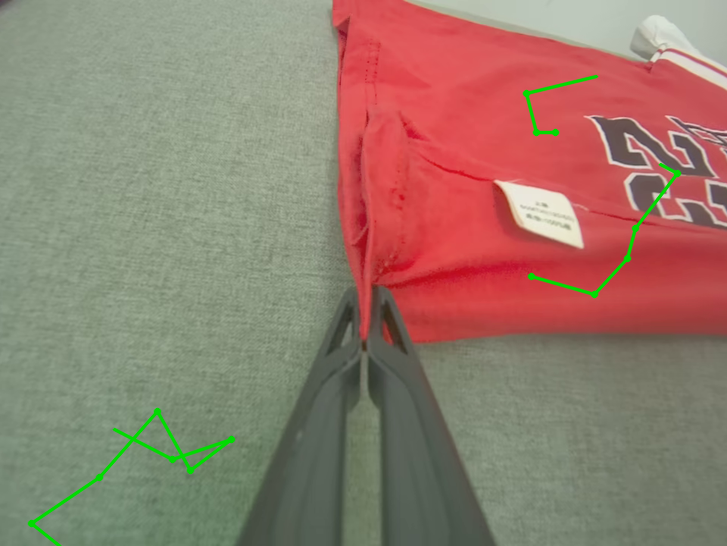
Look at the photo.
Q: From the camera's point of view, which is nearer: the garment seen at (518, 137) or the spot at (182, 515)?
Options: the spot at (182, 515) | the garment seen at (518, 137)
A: the spot at (182, 515)
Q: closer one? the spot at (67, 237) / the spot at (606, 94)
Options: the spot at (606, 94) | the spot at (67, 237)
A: the spot at (67, 237)
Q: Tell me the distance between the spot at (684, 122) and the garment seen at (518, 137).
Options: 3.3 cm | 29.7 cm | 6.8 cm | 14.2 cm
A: 14.2 cm
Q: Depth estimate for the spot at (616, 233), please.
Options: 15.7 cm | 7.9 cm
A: 15.7 cm
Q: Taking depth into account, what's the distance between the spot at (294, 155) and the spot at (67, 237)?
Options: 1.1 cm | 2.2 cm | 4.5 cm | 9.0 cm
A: 9.0 cm
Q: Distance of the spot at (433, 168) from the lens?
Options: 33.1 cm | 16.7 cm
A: 16.7 cm
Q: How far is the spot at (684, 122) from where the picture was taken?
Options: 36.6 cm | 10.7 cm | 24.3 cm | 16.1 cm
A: 24.3 cm
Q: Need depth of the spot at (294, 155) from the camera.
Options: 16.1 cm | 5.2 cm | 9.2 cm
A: 16.1 cm
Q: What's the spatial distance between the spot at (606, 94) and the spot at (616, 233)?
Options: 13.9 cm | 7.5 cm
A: 13.9 cm
